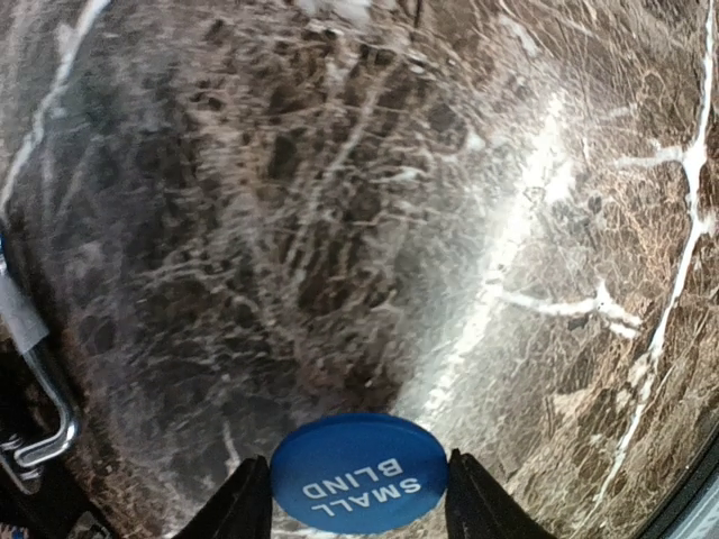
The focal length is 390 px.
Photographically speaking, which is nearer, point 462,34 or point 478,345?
point 462,34

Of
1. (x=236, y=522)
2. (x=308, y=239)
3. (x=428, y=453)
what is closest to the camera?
(x=236, y=522)

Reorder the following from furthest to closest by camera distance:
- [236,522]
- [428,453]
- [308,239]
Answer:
[308,239] > [428,453] > [236,522]

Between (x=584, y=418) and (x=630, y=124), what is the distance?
0.11 m

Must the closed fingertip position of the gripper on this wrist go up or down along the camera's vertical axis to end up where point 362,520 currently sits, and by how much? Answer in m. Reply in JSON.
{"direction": "down", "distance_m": 0.017}

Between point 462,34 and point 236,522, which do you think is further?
point 462,34

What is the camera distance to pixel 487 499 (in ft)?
0.22

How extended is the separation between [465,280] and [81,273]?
12.4cm

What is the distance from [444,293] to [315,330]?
0.04 metres

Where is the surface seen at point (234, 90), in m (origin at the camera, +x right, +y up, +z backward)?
(-0.032, 0.050, -0.096)

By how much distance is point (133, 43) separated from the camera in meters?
0.09

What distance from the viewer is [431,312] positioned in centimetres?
11.3

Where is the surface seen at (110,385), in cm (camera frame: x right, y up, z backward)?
(-8.8, -4.2, -11.9)

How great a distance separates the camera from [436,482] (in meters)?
0.09

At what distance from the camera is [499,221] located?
0.11m

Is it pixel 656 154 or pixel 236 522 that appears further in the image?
pixel 656 154

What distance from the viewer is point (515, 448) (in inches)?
5.03

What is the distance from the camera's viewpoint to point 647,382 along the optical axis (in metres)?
0.12

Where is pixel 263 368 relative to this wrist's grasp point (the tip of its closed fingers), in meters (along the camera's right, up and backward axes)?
(-0.030, 0.023, -0.024)

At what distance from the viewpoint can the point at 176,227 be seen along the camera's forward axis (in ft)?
0.34

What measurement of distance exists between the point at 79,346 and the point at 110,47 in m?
0.10

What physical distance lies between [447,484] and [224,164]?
0.10 m

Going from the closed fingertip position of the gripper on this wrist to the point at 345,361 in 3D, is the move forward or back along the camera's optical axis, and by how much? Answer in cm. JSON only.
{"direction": "forward", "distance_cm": 2.4}

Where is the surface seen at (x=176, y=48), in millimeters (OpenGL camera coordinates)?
(-50, 65, -92)

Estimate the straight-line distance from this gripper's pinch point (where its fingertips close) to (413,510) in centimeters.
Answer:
2.0

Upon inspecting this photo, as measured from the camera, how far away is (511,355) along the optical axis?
0.12 m

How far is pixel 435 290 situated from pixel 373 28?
77 millimetres
